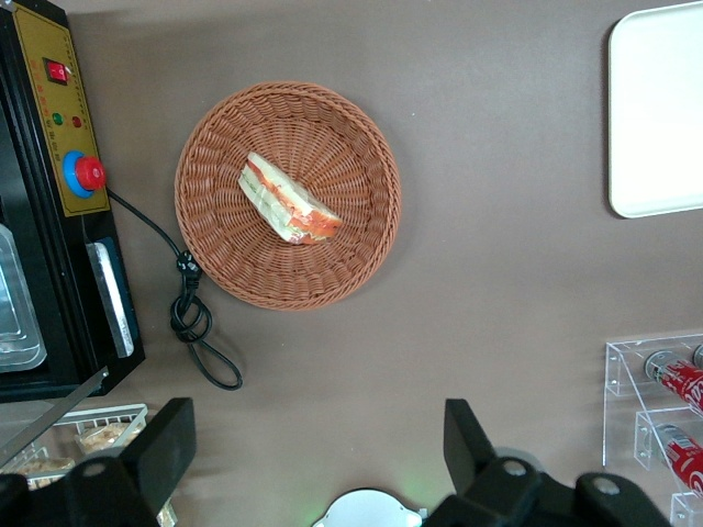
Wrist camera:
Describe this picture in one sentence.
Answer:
A wrapped sandwich sits in a round woven basket on a grey surface, with a black machine on the left, a white tray and drink cans on the right, and a robot gripper at the bottom.
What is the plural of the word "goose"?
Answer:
Geese
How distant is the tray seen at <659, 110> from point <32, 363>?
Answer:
0.872 m
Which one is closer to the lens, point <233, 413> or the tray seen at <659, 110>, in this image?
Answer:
The tray seen at <659, 110>
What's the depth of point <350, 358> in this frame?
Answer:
0.659 m
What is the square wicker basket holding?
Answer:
The wicker basket is round; it holds a sandwich.
